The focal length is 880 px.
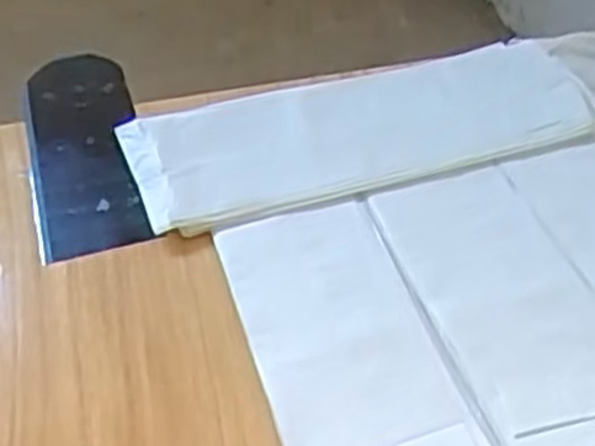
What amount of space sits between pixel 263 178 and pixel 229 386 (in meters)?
0.12

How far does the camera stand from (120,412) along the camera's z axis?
15.06 inches

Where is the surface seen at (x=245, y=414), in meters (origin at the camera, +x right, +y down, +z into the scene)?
(-0.022, 0.082, 0.381)

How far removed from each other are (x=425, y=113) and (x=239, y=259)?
5.93 inches

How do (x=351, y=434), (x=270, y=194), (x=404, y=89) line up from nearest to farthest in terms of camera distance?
(x=351, y=434) < (x=270, y=194) < (x=404, y=89)

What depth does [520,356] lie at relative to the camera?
0.40m

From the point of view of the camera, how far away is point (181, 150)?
48.0cm

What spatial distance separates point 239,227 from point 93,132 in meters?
0.12

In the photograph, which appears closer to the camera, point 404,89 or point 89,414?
point 89,414

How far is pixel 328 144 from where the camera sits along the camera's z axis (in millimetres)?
484

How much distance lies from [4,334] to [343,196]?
0.598 feet

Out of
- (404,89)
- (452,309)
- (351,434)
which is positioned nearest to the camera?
(351,434)

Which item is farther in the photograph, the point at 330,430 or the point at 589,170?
the point at 589,170

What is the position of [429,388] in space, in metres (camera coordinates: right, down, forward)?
(0.058, 0.073, 0.389)

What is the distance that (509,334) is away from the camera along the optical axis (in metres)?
0.41

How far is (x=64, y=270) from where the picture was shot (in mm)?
434

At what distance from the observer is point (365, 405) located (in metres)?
0.38

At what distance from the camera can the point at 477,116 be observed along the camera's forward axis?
51.4 centimetres

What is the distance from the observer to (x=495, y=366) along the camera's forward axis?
0.40 m

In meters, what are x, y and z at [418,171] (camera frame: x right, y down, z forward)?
(0.068, -0.029, 0.488)

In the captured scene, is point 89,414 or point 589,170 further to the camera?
point 589,170

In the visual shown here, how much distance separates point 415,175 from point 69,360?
209 mm

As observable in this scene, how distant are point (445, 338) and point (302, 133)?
0.479 feet
